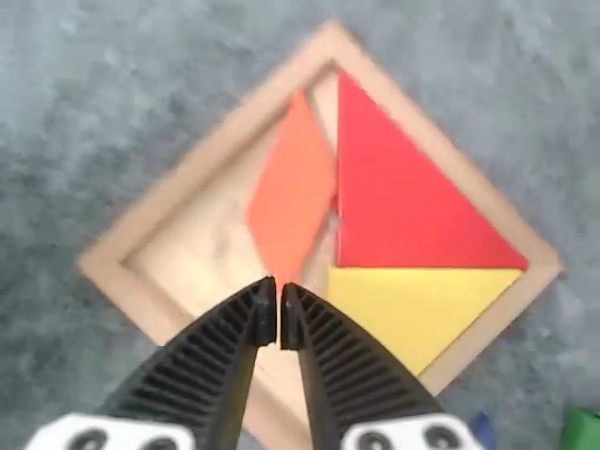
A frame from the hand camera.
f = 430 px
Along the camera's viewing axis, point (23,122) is 0.168m out.
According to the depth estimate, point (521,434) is 0.169m from the camera.
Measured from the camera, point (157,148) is 0.169m away.
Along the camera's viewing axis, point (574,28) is 0.162m out.
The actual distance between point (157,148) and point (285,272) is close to 0.071m.
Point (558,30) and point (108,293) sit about 0.195m from each other.
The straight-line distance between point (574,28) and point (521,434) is 0.157m.
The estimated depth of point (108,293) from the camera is 0.159m.
